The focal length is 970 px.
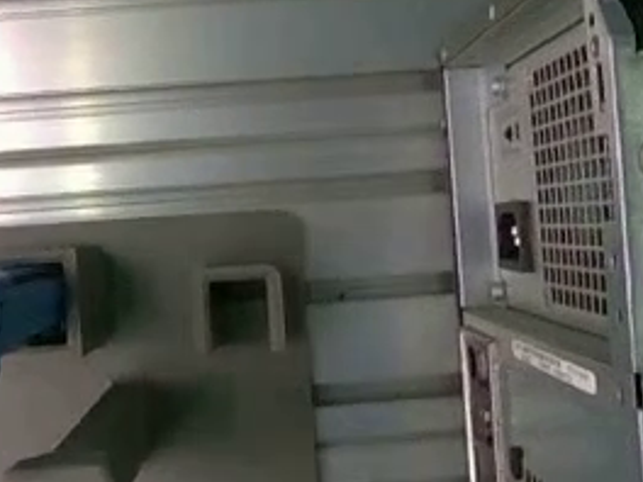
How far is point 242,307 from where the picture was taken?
357 millimetres

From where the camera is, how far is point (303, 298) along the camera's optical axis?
37.2 cm

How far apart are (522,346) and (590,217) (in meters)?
0.045

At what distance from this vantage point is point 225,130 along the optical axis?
37.2cm

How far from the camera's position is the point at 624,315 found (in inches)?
8.27

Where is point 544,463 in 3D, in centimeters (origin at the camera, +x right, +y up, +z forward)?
(6.3, -6.3, 28.0)

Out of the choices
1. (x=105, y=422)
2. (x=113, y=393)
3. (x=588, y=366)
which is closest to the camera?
(x=588, y=366)

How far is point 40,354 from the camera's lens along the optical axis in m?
0.361

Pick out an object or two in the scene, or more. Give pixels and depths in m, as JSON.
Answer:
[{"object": "grey fixture tray", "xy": [239, 434], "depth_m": 0.370}]

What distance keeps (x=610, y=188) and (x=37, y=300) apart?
171 millimetres

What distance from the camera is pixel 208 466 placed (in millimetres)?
369

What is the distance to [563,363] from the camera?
0.253 m

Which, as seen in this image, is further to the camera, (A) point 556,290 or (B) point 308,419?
(B) point 308,419

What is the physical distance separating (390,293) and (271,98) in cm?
8.9

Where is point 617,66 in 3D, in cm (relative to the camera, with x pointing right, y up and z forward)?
(6.3, 3.7, 20.7)

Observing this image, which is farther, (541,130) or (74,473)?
(541,130)

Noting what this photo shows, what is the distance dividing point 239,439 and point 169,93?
13.5 centimetres

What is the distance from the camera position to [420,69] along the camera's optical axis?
37.7 centimetres
